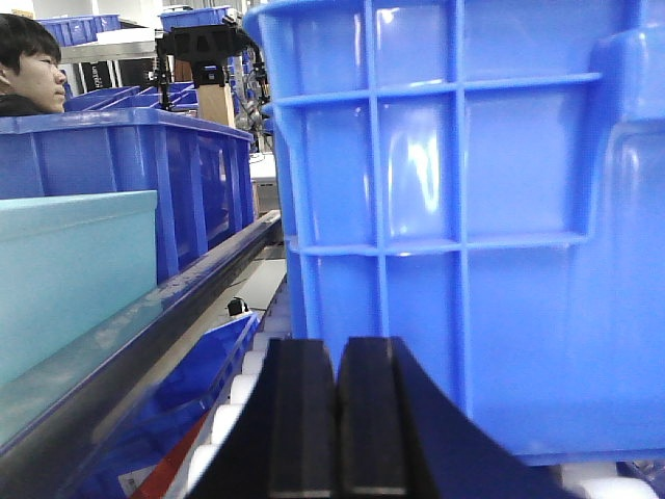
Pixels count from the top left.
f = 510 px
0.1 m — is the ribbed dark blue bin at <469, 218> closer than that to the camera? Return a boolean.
False
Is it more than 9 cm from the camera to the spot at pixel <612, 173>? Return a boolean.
True
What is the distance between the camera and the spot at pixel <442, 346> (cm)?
Roughly 22.4 cm
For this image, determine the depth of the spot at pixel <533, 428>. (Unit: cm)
Roughly 22.5 cm
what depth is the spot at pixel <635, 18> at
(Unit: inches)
Roughly 7.3 in
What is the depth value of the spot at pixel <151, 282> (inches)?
Roughly 18.0 in
